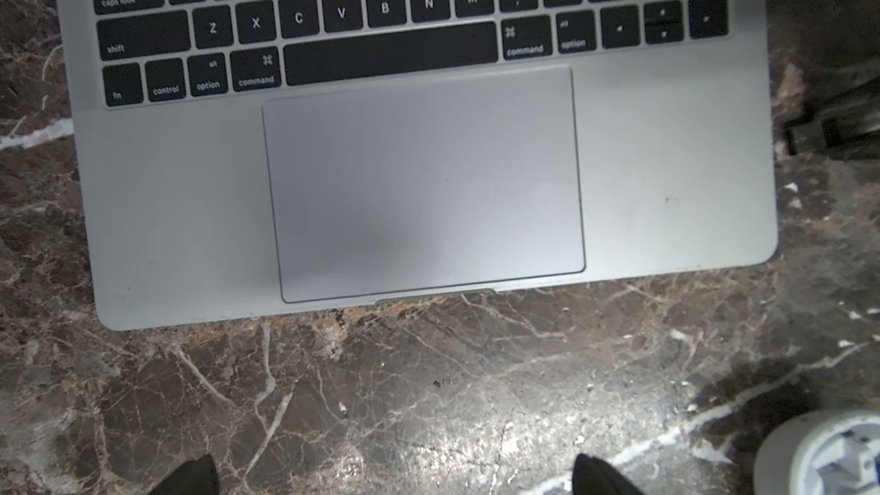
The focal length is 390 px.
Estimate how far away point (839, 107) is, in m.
0.170
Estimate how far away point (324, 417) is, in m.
0.184
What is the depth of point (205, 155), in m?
0.173
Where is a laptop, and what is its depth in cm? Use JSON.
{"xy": [377, 112], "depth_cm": 17.0}
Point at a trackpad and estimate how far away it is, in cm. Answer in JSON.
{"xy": [423, 176], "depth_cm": 17.2}
